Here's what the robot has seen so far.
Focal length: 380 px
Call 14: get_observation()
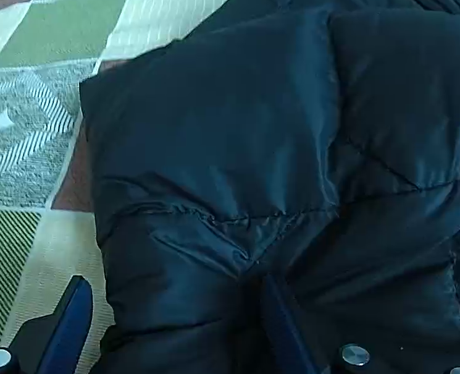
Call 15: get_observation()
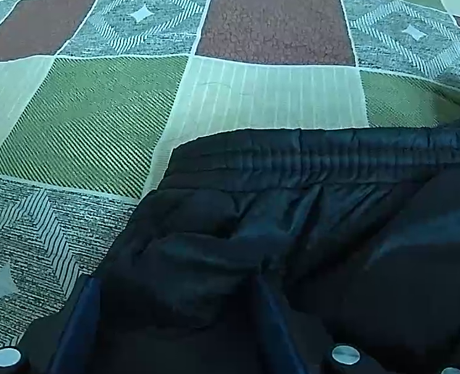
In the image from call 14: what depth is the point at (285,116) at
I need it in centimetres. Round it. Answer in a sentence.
The camera is separated from the point at (285,116) by 12 cm.
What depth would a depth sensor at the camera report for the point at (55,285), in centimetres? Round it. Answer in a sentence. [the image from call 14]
As far as I can tell, the point at (55,285) is 13 cm from the camera.
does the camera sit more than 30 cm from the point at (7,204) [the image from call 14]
no
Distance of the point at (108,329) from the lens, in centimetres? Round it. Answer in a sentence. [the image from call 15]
Relative to the camera, the point at (108,329) sits at a depth of 11 cm.
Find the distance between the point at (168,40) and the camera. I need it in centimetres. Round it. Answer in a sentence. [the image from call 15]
The camera is separated from the point at (168,40) by 23 cm.
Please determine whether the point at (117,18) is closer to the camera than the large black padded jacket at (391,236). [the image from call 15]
no
